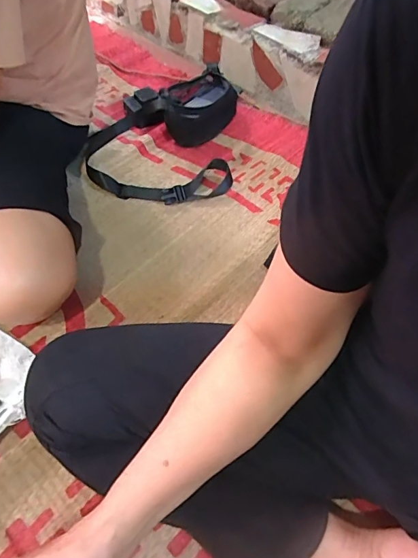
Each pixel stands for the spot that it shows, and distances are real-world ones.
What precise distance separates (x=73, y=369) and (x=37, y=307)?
119 mm

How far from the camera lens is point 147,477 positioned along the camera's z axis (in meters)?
0.349

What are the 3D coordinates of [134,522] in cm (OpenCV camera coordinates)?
(-5.8, 18.8, 34.5)

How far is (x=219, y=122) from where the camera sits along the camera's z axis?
85.5 centimetres

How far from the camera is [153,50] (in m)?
1.010

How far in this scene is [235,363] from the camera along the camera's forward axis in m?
0.366

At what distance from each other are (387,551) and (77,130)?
729 mm

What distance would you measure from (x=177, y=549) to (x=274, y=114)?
0.788m

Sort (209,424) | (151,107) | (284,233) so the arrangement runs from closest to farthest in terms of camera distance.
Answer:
1. (284,233)
2. (209,424)
3. (151,107)

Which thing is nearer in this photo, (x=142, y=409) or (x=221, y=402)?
(x=221, y=402)

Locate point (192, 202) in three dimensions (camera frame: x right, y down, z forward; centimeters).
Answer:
(-2.9, -13.3, 73.5)

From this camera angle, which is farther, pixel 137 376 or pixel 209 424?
pixel 137 376

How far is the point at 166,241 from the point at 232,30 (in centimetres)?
53.5

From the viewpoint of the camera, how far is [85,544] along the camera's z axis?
0.332 metres

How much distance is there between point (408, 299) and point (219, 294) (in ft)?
1.319

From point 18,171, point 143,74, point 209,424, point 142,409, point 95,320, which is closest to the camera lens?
point 209,424

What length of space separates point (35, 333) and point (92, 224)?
0.690 feet

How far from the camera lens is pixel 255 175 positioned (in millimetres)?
791

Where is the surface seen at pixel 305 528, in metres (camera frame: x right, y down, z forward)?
(0.089, 0.233, 0.427)

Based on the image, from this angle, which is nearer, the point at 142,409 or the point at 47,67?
the point at 142,409

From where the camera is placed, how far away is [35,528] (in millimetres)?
442

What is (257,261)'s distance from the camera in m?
0.670

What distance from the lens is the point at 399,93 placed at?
0.618 ft
